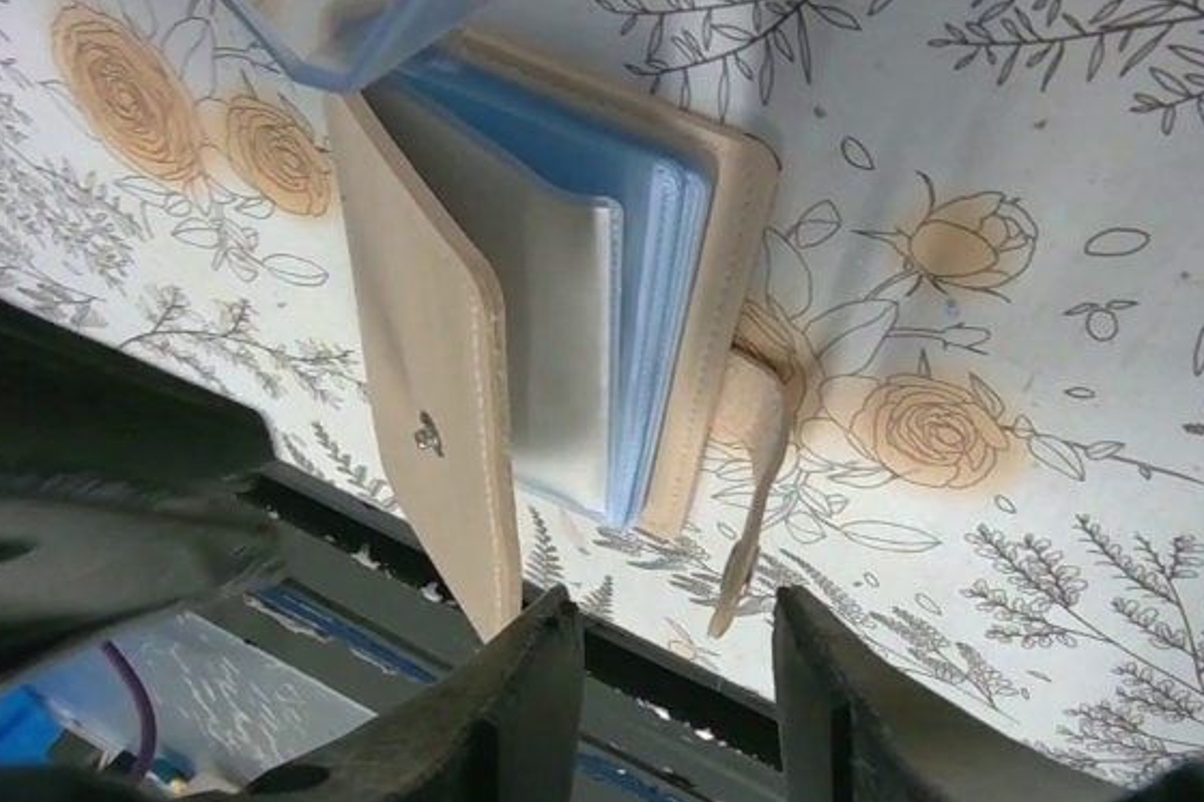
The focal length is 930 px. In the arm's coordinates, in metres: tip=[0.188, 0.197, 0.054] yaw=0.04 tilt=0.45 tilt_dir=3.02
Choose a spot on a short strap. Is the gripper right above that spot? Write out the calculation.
Short strap: at (751, 422)
Where the gripper would land: (788, 418)
Gap right in the image ≈ -0.007 m
Gap up in the image ≈ -0.005 m
Image right, in the arm's axes = (cos(yaw), sin(yaw)) = (cos(0.04), sin(0.04)) = (0.999, 0.040)
Image up, in the arm's axes = (-sin(yaw), cos(yaw)) = (-0.040, 0.999)
Move = gap right · image right + gap up · image up = -0.007 · (0.999, 0.040) + (-0.005) · (-0.040, 0.999) = (-0.007, -0.005) m
Target = tip + move = (0.188, 0.197) + (-0.007, -0.005) = (0.181, 0.192) m
Length of the move = √((-0.007)² + (-0.005)²) = 0.009 m
Lined up (within 0.02 m)? 0.009 < 0.02, so yes
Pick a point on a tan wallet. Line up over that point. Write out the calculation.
Tan wallet: at (428, 289)
Where the gripper would land: (788, 418)
Gap right in the image ≈ -0.040 m
Gap up in the image ≈ 0.046 m
Image right, in the arm's axes = (cos(yaw), sin(yaw)) = (cos(0.04), sin(0.04)) = (0.999, 0.040)
Image up, in the arm's axes = (-sin(yaw), cos(yaw)) = (-0.040, 0.999)
Move = gap right · image right + gap up · image up = -0.040 · (0.999, 0.040) + 0.046 · (-0.040, 0.999) = (-0.042, 0.044) m
Target = tip + move = (0.188, 0.197) + (-0.042, 0.044) = (0.146, 0.241) m
Length of the move = √((-0.042)² + 0.044²) = 0.061 m
Lined up before the move (within 0.02 m)? 0.061 ≥ 0.02, so no
